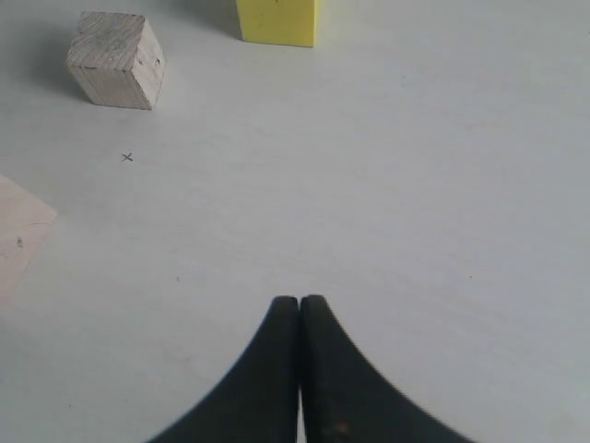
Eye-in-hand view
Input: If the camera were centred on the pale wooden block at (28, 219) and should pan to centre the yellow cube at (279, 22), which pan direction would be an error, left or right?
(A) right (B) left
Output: B
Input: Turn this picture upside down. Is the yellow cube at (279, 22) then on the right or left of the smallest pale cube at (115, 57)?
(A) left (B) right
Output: A
